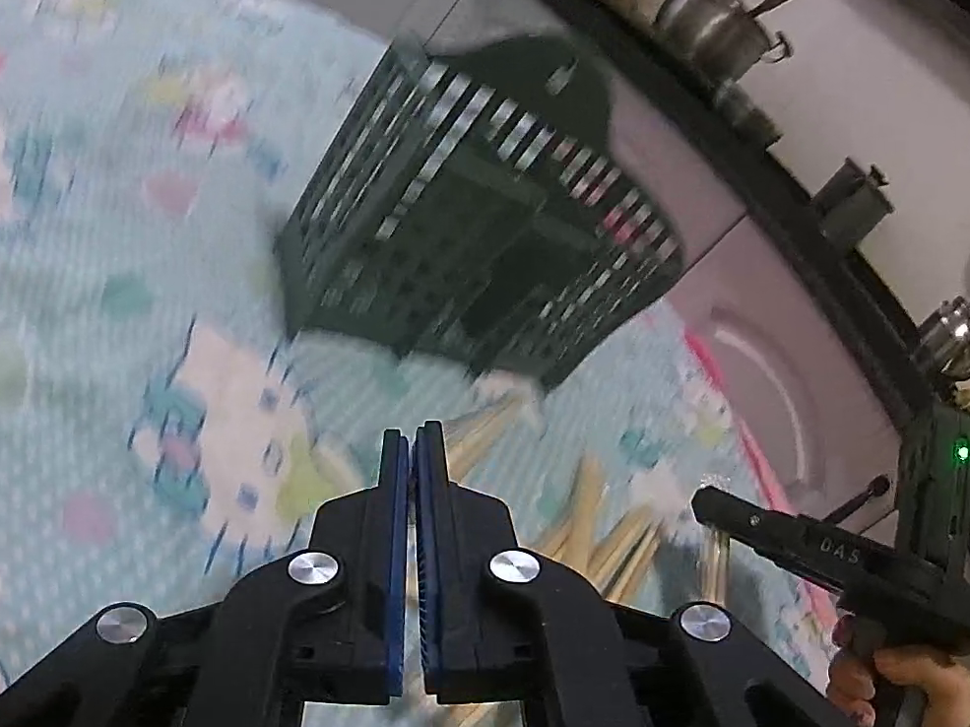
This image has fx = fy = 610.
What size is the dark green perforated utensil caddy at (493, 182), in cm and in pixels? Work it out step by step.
Actual span ≈ 16.5 cm
Edges: (457, 360), (524, 37)
Span in the image = √((524 - 457)² + (360 - 37)²) = 330 px
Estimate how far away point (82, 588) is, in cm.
14.1
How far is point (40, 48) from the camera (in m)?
0.289
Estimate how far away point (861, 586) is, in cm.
18.5
